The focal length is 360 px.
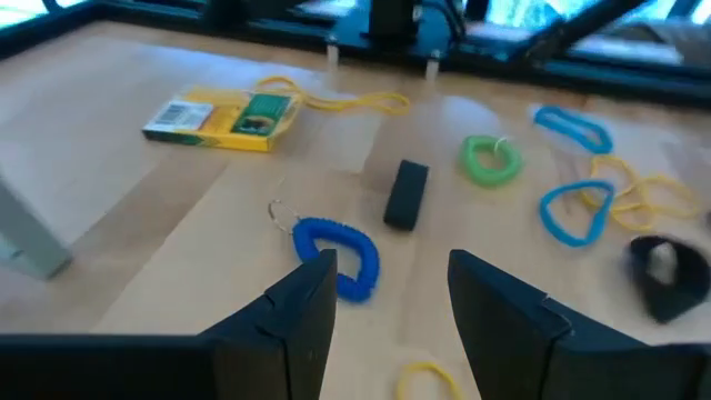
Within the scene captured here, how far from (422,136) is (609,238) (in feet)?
0.490

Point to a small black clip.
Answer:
[408,193]

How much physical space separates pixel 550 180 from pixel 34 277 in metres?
0.324

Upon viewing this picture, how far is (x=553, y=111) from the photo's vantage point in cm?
33.0

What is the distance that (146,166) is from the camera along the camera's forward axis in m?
0.254

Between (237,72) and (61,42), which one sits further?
(61,42)

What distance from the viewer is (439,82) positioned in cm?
36.7

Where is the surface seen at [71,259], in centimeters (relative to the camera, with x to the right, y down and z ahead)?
(-15.7, 3.1, 19.5)

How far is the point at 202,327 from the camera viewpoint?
0.171 meters

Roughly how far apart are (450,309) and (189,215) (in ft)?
0.538

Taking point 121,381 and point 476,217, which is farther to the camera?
point 476,217

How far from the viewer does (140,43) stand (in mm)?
404

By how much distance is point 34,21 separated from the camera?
15.22 inches

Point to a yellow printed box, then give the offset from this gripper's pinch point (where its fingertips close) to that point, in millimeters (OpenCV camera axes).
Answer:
(224, 119), offset (-116, -86, 175)

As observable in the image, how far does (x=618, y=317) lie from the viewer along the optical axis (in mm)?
186

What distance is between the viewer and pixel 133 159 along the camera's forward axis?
25.8cm

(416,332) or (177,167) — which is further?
(177,167)

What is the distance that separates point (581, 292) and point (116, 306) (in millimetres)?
243

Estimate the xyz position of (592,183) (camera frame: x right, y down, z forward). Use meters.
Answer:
(0.166, -0.014, 0.253)
